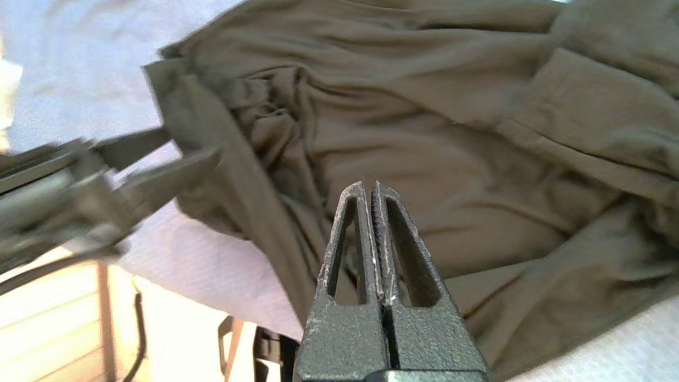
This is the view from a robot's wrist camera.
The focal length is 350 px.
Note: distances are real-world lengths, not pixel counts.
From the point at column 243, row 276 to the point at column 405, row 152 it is 0.215m.
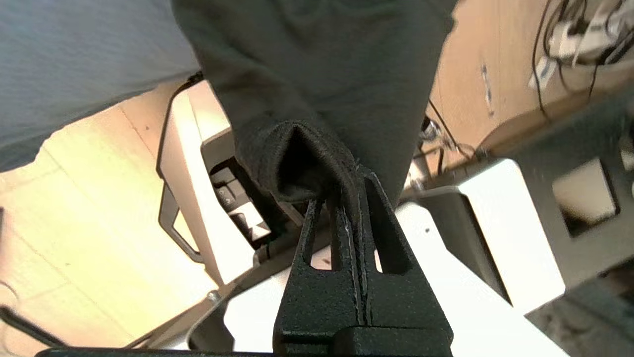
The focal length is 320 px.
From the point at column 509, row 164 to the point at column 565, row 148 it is 0.060m.
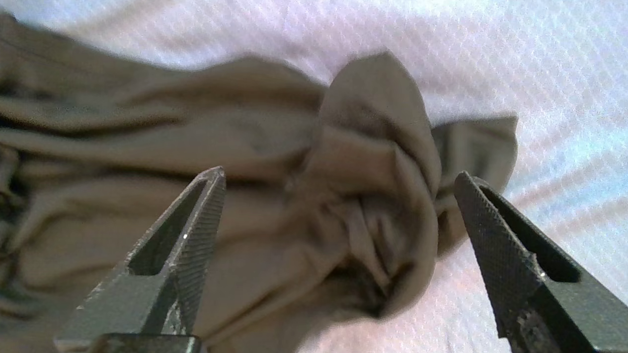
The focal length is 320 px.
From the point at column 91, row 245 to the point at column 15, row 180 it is 0.080m.
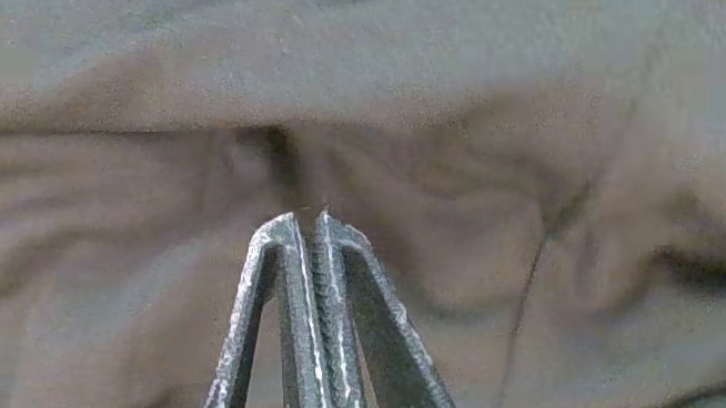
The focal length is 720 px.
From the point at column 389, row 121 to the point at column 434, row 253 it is 0.044m.
